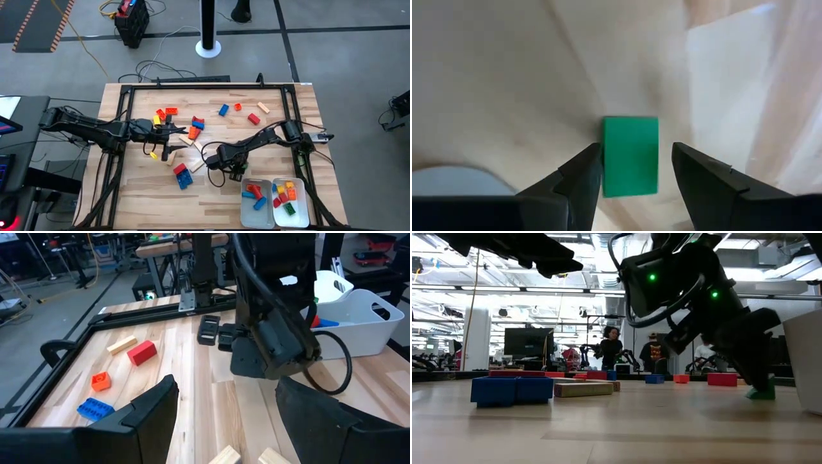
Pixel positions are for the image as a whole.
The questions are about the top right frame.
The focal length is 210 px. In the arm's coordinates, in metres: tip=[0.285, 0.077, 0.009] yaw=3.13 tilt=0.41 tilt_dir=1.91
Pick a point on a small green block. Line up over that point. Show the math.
Small green block: pixel (630, 156)
Spot straight below the gripper: (640, 147)
Gap right in the image ≈ -0.006 m
Gap up in the image ≈ -0.004 m
Image right, in the arm's axes = (cos(yaw), sin(yaw)) = (cos(3.13), sin(3.13)) = (-1.000, 0.012)
Image up, in the arm's axes = (-sin(yaw), cos(yaw)) = (-0.012, -1.000)
Move = gap right × image right + gap up × image up = -0.006 × (-1.000, 0.012) + (-0.004) × (-0.012, -1.000) = (0.006, 0.004) m
Goal = tip + move = (0.285, 0.077) + (0.006, 0.004) = (0.291, 0.081) m
Distance to move = √(0.006² + 0.004²) = 0.007 m
Lined up before the move (within 0.02 m)? 0.007 < 0.02, so yes
